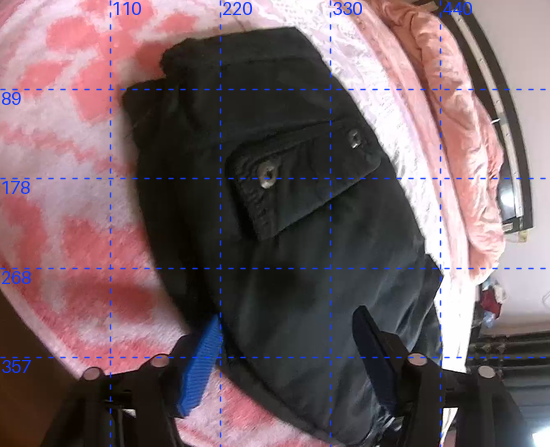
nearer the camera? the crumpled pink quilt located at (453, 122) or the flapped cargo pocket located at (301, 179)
flapped cargo pocket
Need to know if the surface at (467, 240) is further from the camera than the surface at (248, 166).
Yes.
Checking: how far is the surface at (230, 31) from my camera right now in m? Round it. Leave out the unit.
0.16
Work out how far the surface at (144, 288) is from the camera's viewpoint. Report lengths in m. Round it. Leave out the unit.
0.10
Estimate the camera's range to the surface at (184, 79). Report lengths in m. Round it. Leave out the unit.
0.10
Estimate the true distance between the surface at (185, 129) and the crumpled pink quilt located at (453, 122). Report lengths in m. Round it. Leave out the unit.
1.00
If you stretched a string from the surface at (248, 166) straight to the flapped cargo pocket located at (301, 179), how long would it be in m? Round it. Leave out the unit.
0.03
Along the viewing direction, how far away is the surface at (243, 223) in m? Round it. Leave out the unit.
0.11
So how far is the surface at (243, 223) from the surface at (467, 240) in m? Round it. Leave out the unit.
1.21
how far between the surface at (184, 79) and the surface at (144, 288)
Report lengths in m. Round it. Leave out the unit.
0.10
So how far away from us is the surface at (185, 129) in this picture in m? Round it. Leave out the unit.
0.10
